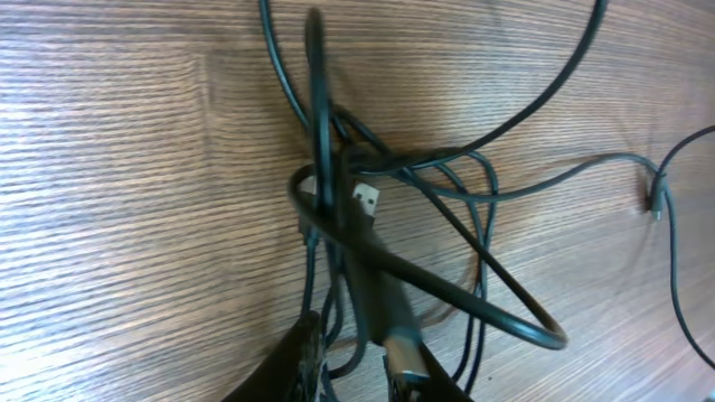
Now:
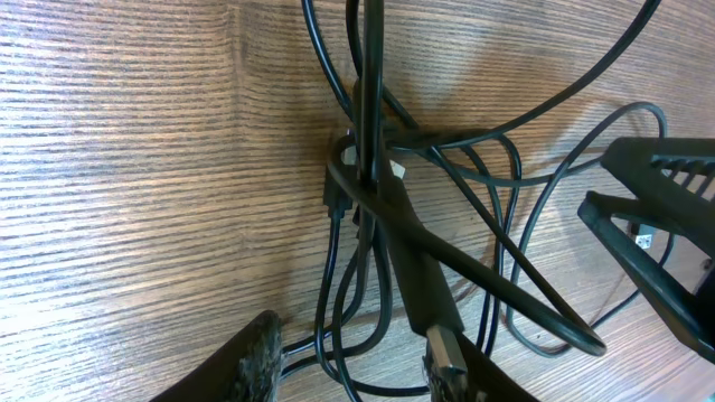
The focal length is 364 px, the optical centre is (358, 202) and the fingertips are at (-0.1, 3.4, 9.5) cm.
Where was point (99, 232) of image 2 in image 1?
[82, 278]
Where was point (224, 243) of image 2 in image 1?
[206, 277]
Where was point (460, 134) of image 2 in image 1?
[432, 154]
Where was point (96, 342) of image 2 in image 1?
[86, 384]
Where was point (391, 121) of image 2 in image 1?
[361, 147]
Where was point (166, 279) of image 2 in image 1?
[151, 317]
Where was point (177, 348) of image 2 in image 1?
[168, 383]
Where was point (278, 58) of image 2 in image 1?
[245, 98]
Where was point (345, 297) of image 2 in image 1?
[328, 320]
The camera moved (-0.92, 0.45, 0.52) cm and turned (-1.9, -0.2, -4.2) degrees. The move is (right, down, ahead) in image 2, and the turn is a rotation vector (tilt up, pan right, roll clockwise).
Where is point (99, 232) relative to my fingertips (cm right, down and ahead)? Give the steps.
Match in image 1: (82, 278)
Lens distortion: small
Corrected for the turn = (82, 278) rotated by (1.9, 0.2, 4.2) degrees = (81, 245)
Parallax in x = 81 - 99 = -18 px
Pixels from centre = 81 - 358 = -277 px
Depth = (focal length * move right - pixels from centre * move ahead) / parallax = (364 * (-0.92) - (-277) * 0.52) / (-18) = (-334.88 - (-144.04)) / (-18) = -190.84 / (-18) = 10.6 cm
Right of the camera ≈ -7.7 cm
Down from the camera ≈ 0.9 cm
Offset = (right, down, depth) - fingertips = (-7.7, 0.9, 10.6) - (-0.1, 3.4, 9.5) = (-7.6, -2.5, 1.1) cm
If I closed now, would that point be between the fingertips? no
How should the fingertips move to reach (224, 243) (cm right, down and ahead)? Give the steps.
Match in image 1: (206, 277)
Lens distortion: small
Corrected for the turn = (206, 277) rotated by (1.9, 0.2, 4.2) degrees = (204, 253)
Parallax in x = 204 - 224 = -20 px
Pixels from centre = 204 - 358 = -154 px
Depth = (focal length * move right - pixels from centre * move ahead) / parallax = (364 * (-0.92) - (-154) * 0.52) / (-20) = (-334.88 - (-80.08)) / (-20) = -254.8 / (-20) = 12.7 cm
Right of the camera = (x - centre x) * depth / focal length = (224 - 358) * 12.7 / 364 = -4.7 cm
Down from the camera = (y - centre y) * depth / focal length = (243 - 202) * 12.7 / 364 = 1.4 cm
Offset = (right, down, depth) - fingertips = (-4.7, 1.4, 12.7) - (-0.1, 3.4, 9.5) = (-4.6, -2.0, 3.2) cm
If I closed now, would that point be between the fingertips? no
